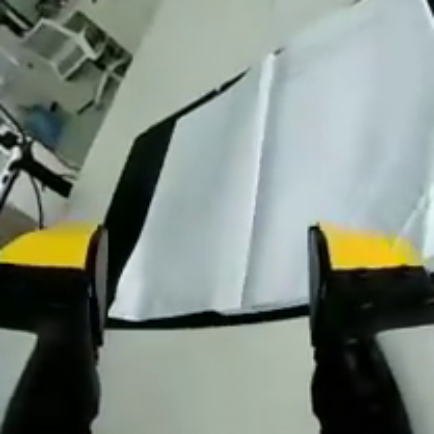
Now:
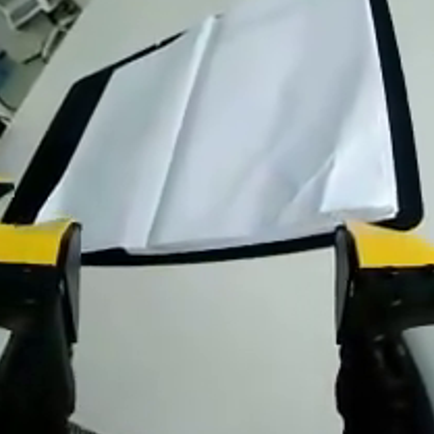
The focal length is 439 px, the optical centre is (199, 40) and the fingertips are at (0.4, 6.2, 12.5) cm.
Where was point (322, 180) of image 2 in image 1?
[420, 220]
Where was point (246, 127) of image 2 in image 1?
[328, 171]
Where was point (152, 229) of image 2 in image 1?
[245, 289]
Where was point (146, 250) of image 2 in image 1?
[240, 310]
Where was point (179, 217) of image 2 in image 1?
[272, 273]
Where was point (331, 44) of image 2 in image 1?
[402, 69]
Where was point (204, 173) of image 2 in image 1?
[292, 224]
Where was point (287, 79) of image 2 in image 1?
[364, 114]
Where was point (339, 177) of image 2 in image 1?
out of view
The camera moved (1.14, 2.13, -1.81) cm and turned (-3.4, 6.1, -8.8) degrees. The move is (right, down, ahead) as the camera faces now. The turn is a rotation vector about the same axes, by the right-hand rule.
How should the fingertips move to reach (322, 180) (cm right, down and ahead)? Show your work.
Match in image 1: (420, 220)
Lens distortion: too large to triangulate
Estimated depth: about 25.6 cm
Right of the camera: about 7.7 cm
Down from the camera: about 8.7 cm
From the fingertips = (right, down, depth) - fingertips = (7.7, 8.7, 25.6) - (0.4, 6.2, 12.5) = (7.3, 2.5, 13.1) cm
Between the fingers? no
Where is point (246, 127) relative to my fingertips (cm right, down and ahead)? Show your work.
Match in image 1: (328, 171)
Lens distortion: too large to triangulate
Estimated depth: about 34.2 cm
Right of the camera = (x - centre x) * depth / focal length = (246 - 199) * 34.2 / 439 = 3.7 cm
Down from the camera = (y - centre y) * depth / focal length = (127 - 40) * 34.2 / 439 = 6.8 cm
From the fingertips = (right, down, depth) - fingertips = (3.7, 6.8, 34.2) - (0.4, 6.2, 12.5) = (3.3, 0.6, 21.7) cm
Between the fingers? no
